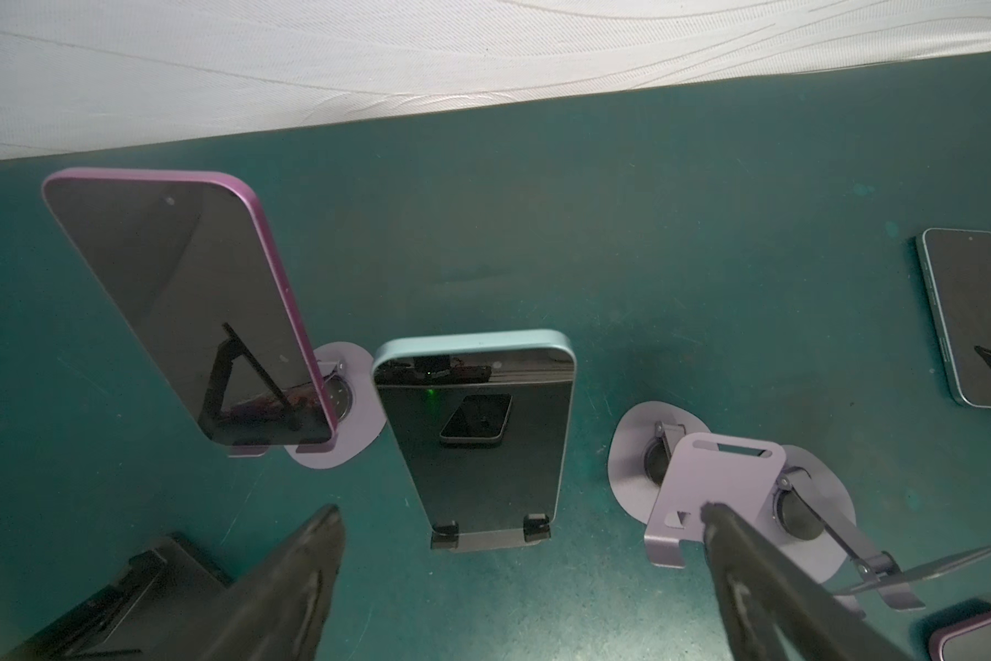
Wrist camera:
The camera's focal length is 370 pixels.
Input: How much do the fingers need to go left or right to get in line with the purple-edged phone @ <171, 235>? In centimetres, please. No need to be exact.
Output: left: 13 centimeters
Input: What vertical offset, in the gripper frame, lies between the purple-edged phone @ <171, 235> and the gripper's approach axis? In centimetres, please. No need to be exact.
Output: up: 5 centimeters
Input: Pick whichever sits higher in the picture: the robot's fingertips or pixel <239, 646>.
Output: the robot's fingertips
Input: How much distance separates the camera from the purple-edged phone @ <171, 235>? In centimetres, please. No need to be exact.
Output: approx. 14 centimeters
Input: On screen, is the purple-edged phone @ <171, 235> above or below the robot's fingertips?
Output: above
